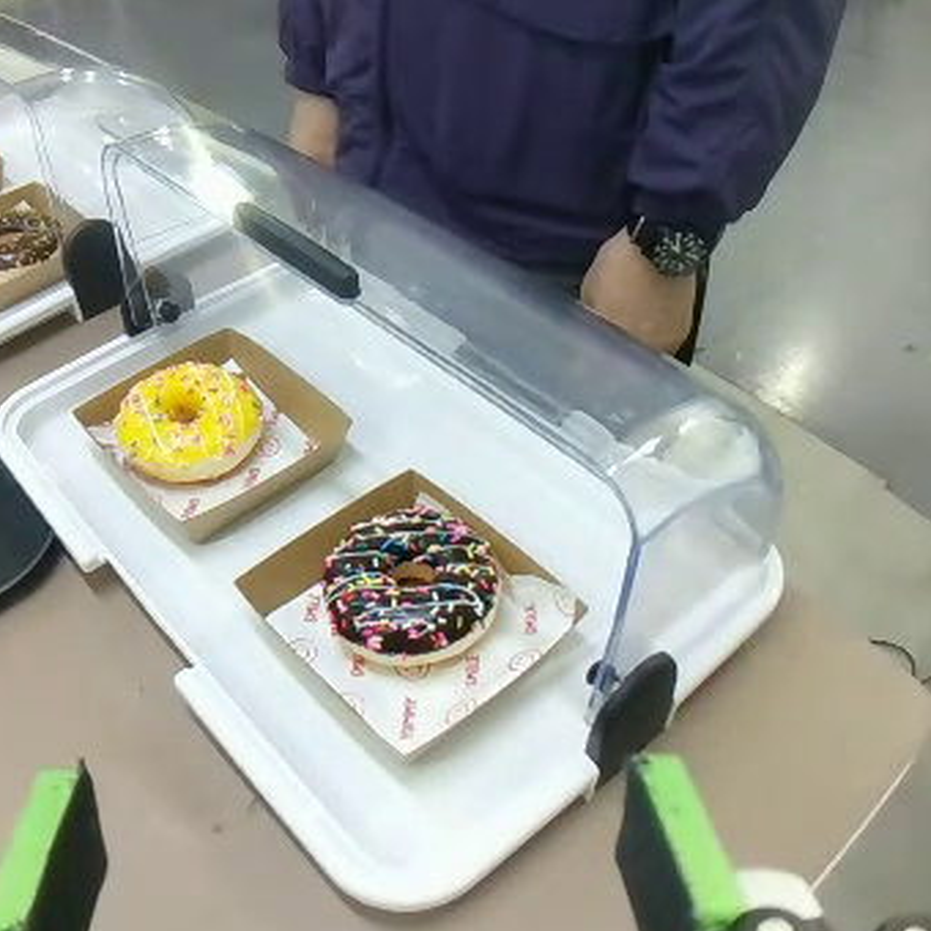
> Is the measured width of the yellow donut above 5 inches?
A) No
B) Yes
A
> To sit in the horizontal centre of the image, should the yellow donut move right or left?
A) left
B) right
B
